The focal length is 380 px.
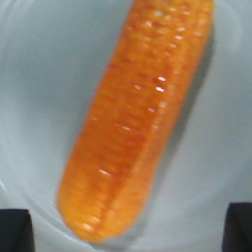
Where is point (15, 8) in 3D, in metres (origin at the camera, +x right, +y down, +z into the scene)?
(-0.058, -0.062, 0.200)

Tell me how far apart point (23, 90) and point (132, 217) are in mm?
93

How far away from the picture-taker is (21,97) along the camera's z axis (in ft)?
0.681

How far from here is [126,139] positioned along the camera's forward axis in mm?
158

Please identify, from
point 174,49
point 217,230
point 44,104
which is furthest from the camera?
point 44,104

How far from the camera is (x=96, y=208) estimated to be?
16.3 centimetres

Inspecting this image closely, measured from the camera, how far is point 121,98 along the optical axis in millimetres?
158

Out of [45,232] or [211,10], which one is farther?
[45,232]

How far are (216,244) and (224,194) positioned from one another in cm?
2.4

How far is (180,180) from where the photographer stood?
193 mm

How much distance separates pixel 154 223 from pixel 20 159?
0.082 m

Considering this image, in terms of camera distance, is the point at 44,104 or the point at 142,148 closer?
the point at 142,148

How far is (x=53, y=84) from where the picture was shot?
0.203 metres

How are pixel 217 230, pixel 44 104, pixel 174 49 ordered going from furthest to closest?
pixel 44 104 > pixel 217 230 > pixel 174 49

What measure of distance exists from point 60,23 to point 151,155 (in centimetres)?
8.8

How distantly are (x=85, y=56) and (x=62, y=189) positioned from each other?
0.072m

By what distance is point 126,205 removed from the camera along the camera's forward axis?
163mm

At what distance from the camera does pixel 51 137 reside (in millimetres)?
207

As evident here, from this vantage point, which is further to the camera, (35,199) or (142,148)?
(35,199)

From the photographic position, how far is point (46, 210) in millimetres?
206

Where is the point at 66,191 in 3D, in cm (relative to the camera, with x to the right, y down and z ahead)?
(-2.7, 2.9, 16.7)

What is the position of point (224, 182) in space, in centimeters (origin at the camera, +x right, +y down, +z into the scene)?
(4.9, 2.8, 18.7)

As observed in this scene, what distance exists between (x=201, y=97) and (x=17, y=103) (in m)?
0.099
